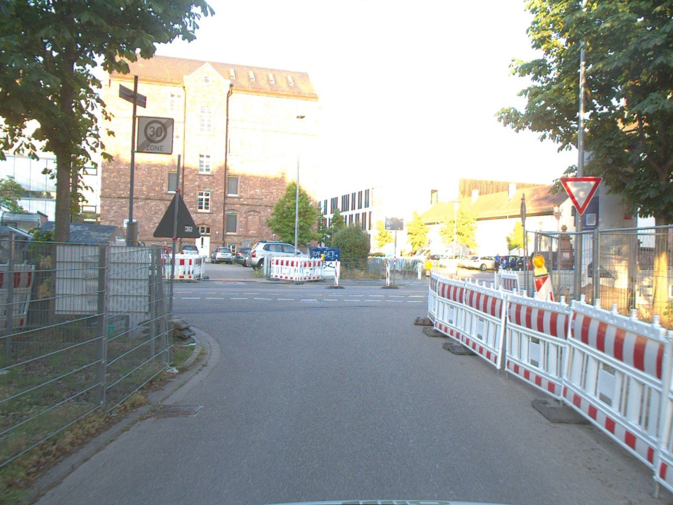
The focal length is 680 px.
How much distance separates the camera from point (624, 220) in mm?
15726

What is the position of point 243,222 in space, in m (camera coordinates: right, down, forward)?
(-9.81, -3.00, 72.44)

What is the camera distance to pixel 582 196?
13.4 metres

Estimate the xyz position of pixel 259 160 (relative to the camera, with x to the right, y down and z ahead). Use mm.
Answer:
(-8211, -9328, 72849)

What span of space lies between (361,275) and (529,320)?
29.5 m

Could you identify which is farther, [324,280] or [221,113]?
[221,113]

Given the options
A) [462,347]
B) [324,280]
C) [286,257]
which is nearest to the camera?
[462,347]

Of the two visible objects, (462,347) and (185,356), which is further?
(462,347)

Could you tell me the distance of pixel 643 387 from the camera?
5240 mm

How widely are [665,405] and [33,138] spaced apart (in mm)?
8525

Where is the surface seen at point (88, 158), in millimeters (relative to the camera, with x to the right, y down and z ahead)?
(-3573, -1296, 9904)

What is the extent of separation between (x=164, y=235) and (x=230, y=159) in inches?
403

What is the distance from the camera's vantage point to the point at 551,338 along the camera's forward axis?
7.48 metres

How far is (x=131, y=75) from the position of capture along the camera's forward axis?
10917 mm

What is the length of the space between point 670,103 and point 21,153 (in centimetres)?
1098

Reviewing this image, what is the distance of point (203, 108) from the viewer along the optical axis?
2777 inches

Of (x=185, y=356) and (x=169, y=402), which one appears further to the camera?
(x=185, y=356)

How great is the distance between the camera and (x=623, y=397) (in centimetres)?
563

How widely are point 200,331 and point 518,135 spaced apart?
27.2 ft

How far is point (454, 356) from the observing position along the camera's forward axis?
10.9 metres

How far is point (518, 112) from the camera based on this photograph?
51.7 ft

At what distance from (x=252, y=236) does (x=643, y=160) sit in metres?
61.4

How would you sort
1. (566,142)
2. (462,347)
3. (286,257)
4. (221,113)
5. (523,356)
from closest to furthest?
1. (523,356)
2. (462,347)
3. (566,142)
4. (286,257)
5. (221,113)
